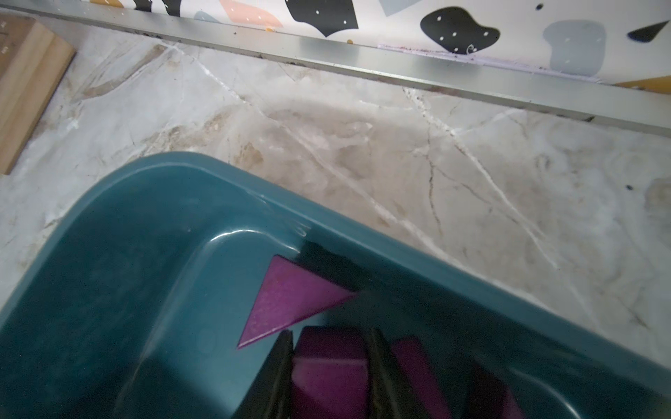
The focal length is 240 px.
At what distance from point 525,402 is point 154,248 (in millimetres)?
186

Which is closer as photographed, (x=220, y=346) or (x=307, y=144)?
(x=220, y=346)

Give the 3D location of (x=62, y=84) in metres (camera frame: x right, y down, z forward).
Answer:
(-0.244, -0.104, 0.213)

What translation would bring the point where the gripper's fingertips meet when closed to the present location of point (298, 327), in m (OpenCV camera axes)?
(-0.017, 0.007, 0.026)

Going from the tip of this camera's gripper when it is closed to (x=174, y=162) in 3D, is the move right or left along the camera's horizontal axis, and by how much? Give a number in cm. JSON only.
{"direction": "left", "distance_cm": 5.9}

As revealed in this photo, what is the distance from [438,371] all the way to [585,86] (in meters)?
0.190

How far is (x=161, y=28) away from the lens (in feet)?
0.773

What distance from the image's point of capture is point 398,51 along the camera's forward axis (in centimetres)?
18.3

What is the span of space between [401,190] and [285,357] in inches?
3.90

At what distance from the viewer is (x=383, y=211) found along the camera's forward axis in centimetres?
13.6

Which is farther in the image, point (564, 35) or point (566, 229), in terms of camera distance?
point (564, 35)

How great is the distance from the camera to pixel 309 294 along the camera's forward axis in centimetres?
10.2

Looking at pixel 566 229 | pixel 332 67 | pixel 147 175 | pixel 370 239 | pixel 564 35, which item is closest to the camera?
pixel 370 239

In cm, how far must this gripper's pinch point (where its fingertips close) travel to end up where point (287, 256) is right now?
5.3

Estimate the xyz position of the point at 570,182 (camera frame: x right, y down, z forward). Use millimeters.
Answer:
(126, -13, 123)

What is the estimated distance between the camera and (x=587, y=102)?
150mm

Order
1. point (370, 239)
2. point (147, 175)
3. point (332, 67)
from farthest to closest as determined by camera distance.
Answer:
point (332, 67) → point (147, 175) → point (370, 239)

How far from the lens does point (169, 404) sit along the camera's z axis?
12.6 cm

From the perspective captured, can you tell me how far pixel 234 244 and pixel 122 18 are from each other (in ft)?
0.933

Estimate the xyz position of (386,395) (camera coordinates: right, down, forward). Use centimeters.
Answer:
(1.6, 4.9, 6.5)

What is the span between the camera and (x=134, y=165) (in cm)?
9.1

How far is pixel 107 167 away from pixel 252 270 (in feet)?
0.489

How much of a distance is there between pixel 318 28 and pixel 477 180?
168 millimetres

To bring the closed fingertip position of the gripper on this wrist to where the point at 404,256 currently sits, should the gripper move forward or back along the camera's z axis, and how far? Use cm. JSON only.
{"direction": "back", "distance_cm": 3.1}

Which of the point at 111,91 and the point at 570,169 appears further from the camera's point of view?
the point at 111,91

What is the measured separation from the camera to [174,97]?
0.614 ft

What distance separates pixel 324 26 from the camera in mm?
191
